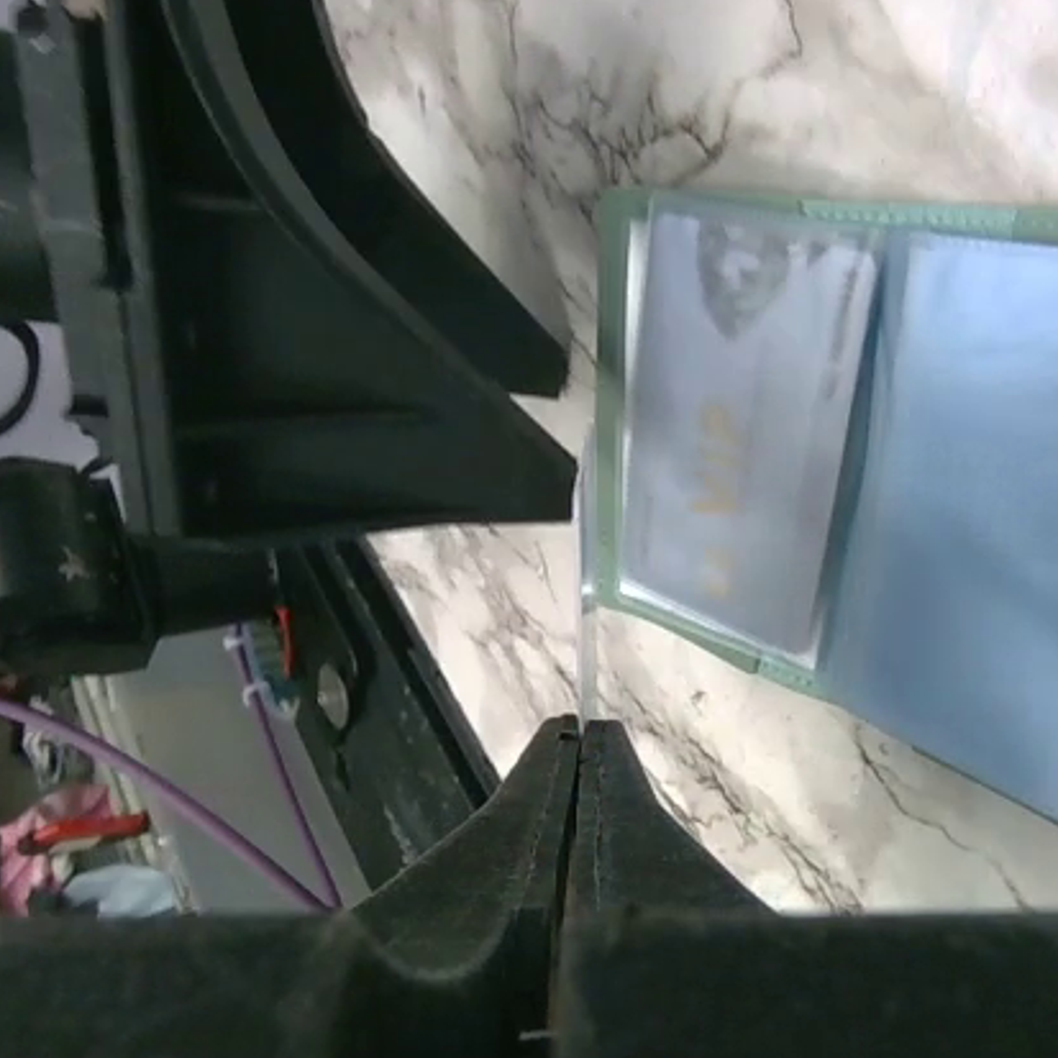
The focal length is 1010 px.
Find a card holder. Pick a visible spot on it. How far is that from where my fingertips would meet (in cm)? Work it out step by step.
Where the fingertips would meet: pixel (591, 738), depth ≈ 14.9 cm
Card holder: pixel (967, 536), depth ≈ 17.8 cm
Ahead = object depth - fingertip depth = 17.8 - 14.9 = 2.9 cm
Right of the fingertips ≈ 6.6 cm
Down from the fingertips ≈ -3.2 cm
Total distance = √(ahead² + right² + down²) = √(2.9² + 6.6² + (-3.2)²) = 7.9 cm
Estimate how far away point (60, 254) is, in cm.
17.5
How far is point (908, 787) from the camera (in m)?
0.216
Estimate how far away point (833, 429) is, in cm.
19.8
